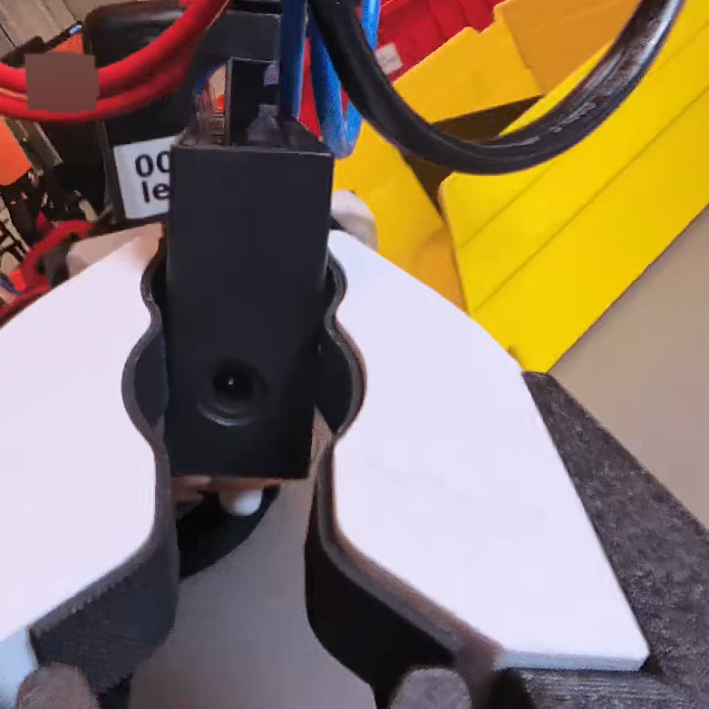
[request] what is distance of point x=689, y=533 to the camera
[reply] 0.081 m.
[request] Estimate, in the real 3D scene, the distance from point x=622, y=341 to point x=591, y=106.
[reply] 0.208 m.
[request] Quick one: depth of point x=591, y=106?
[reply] 0.133 m.
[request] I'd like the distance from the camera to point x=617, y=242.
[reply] 0.341 m.
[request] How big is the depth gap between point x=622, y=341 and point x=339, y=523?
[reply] 0.250 m.
